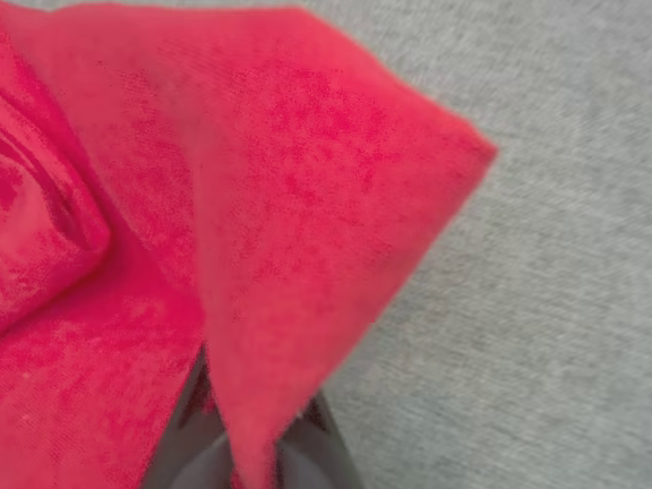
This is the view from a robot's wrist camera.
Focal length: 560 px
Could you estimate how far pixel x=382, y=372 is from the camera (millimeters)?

Around 131 millimeters.

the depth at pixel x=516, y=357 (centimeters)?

Looks like 13 centimeters.

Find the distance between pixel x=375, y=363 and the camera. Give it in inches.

That's 5 inches.

